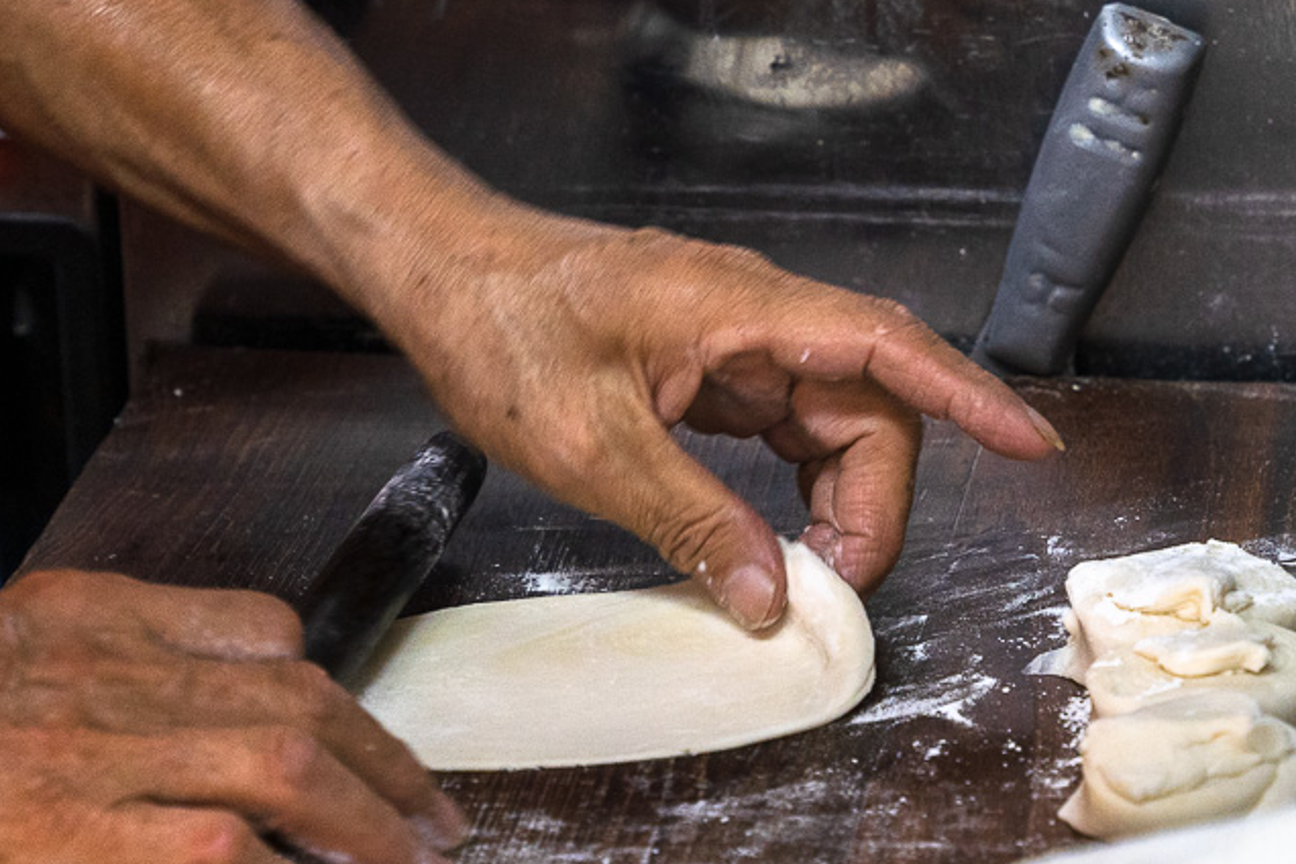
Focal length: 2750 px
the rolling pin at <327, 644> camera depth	0.72 m.
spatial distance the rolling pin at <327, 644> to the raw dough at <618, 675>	0.08 m.
